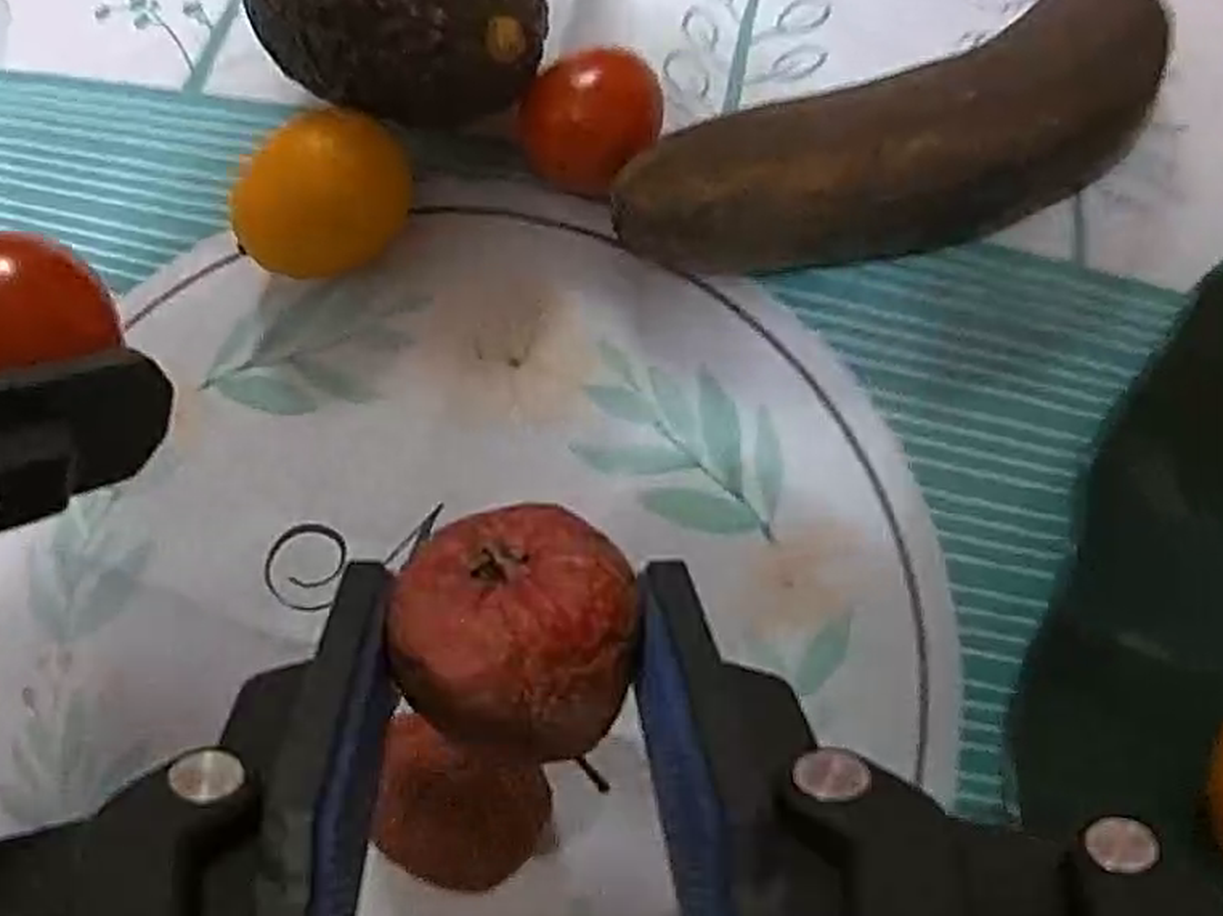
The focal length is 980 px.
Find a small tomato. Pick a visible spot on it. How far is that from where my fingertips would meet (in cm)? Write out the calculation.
Where the fingertips would meet: at (521, 603), depth ≈ 12.9 cm
Small tomato: at (589, 117), depth ≈ 18.2 cm
Forward = object depth − fingertip depth = 18.2 − 12.9 = 5.3 cm
Right of the fingertips ≈ 1.3 cm
Down from the fingertips ≈ -7.7 cm
Total distance = √(forward² + right² + down²) = √(5.3² + 1.3² + (-7.7)²) = 9.4 cm
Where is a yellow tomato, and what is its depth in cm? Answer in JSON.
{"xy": [325, 194], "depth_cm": 17.9}
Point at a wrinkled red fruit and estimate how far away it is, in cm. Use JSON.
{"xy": [512, 640], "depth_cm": 9.6}
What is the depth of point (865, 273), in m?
0.186
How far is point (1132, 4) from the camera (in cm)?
17.2
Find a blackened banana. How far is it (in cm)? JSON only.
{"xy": [893, 149], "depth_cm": 16.1}
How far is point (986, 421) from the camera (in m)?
0.171
